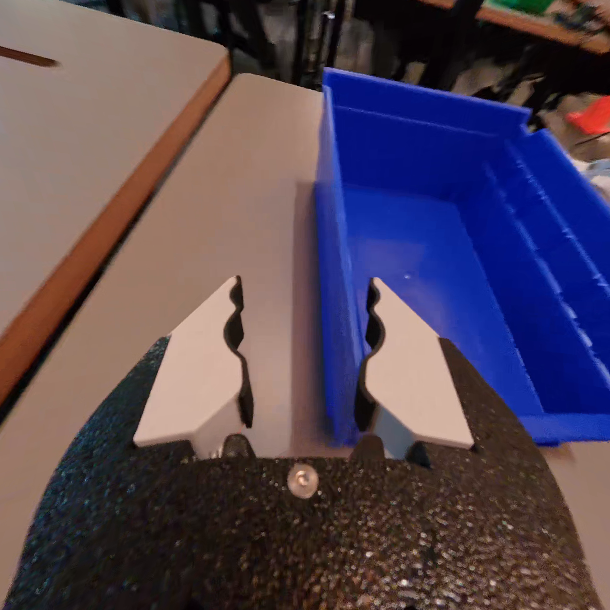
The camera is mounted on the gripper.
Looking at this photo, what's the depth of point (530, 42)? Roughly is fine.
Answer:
It's roughly 110 cm from the lens.
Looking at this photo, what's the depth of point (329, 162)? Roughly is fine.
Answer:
It's roughly 18 cm from the lens.
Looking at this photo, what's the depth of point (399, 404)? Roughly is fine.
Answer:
It's roughly 7 cm from the lens.
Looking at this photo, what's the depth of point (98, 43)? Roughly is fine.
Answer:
It's roughly 33 cm from the lens.
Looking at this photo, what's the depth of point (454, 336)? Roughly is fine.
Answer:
It's roughly 23 cm from the lens.
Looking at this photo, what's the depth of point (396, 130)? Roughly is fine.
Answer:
It's roughly 27 cm from the lens.
